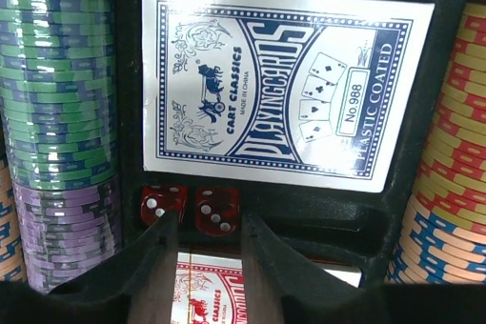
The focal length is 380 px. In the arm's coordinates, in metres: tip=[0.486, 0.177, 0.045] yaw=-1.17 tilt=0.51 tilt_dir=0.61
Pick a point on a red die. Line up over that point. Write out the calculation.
Red die: pixel (217, 204)
Spot straight below the gripper: (209, 218)
Gap right in the image ≈ 0.003 m
Gap up in the image ≈ 0.006 m
Image right, in the arm's axes = (cos(yaw), sin(yaw)) = (cos(-1.17), sin(-1.17)) = (0.390, -0.921)
Image up, in the arm's axes = (-sin(yaw), cos(yaw)) = (0.921, 0.390)
Move = gap right · image right + gap up · image up = 0.003 · (0.390, -0.921) + 0.006 · (0.921, 0.390) = (0.007, 0.000) m
New position = tip + move = (0.486, 0.177) + (0.007, 0.000) = (0.493, 0.177) m
Distance to move = √(0.007² + 0.000²) = 0.007 m
Lined up before moving (within 0.02 m)? 0.007 < 0.02, so yes
